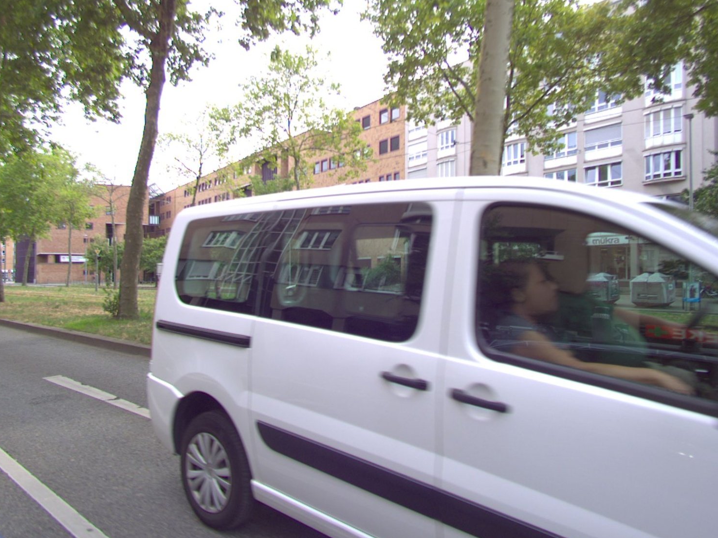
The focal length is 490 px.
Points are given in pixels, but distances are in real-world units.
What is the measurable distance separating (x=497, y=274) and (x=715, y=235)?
0.66 metres

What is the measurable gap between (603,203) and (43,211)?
5591 cm

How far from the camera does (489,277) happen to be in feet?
5.86

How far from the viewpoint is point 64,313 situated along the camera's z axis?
16042mm

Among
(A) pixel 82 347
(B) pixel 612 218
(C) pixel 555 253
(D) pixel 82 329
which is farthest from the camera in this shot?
(D) pixel 82 329

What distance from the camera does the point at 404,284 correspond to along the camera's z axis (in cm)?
217

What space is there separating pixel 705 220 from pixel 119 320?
13290mm

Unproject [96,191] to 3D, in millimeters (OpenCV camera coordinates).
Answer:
(-23789, -6774, 43191)

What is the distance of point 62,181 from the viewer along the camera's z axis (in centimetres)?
4604

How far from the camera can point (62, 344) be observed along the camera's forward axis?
10.2 meters

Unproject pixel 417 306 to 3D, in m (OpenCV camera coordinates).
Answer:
(0.44, 0.28, 3.73)

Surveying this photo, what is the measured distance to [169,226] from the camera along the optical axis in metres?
3.24

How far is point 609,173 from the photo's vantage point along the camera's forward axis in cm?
162

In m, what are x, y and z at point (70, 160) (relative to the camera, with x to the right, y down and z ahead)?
(-28.69, -10.51, 47.36)

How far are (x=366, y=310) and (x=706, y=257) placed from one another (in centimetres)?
286

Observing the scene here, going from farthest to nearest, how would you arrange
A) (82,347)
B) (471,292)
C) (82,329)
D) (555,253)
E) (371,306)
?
(82,329) > (82,347) > (371,306) > (555,253) > (471,292)

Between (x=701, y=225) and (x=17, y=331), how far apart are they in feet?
49.9

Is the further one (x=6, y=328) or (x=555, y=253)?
(x=6, y=328)

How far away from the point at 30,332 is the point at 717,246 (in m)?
14.8

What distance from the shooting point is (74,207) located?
47.3 meters

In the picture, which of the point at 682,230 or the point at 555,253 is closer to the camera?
the point at 682,230

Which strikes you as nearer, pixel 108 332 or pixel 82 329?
pixel 108 332

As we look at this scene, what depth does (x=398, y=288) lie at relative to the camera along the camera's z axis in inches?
82.1
